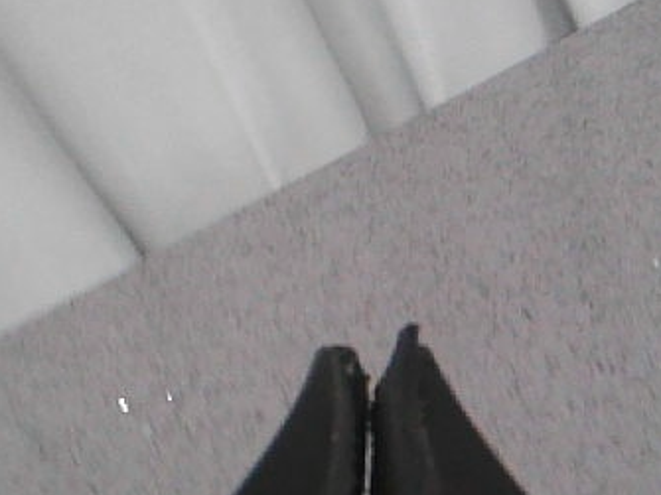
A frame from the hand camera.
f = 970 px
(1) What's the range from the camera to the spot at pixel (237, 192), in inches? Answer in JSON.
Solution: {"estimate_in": 23.1}
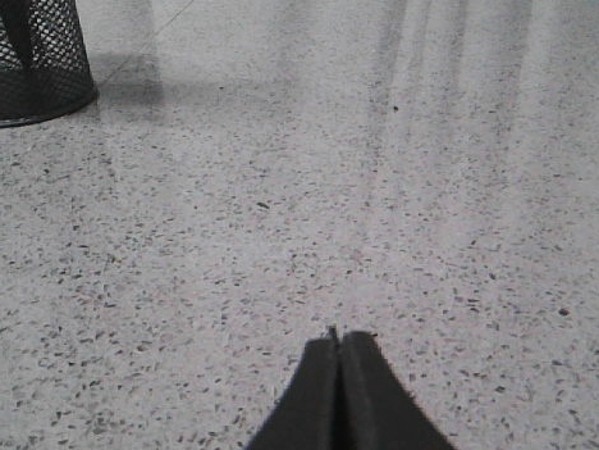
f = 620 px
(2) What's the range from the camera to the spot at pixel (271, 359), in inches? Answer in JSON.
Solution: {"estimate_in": 7.7}
